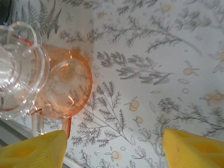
**Robot self-check: advance 0.1m in gripper direction; still short of the dripper at <17, 67>?**
no

**The dripper at <17, 67> is the target. How far do I shift sideways and vertically to align? I need it in metres. Round it. Answer in a sentence.**
The end effector points straight at the dripper at <17, 67> after shifting 0.09m to the left and 0.03m up.

